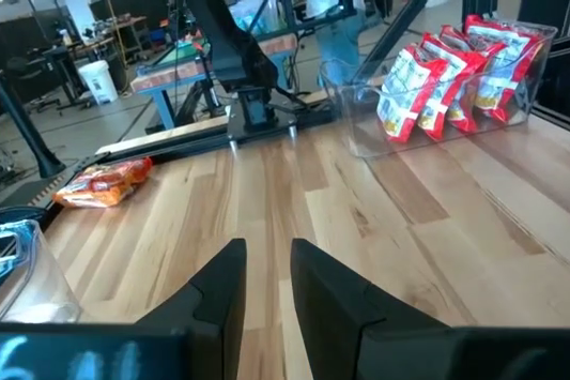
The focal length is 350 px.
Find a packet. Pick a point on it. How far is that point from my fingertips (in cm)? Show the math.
Where the fingertips would meet: at (272, 256), depth ≈ 11.0 cm
Packet: at (417, 69), depth ≈ 42.6 cm
Ahead = object depth - fingertip depth = 42.6 - 11.0 = 31.6 cm
Right of the fingertips ≈ 20.9 cm
Down from the fingertips ≈ -17.6 cm
Distance = √(ahead² + right² + down²) = √(31.6² + 20.9² + (-17.6)²) = 41.8 cm
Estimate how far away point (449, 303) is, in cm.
26.4
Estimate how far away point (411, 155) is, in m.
0.451
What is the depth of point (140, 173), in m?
0.598
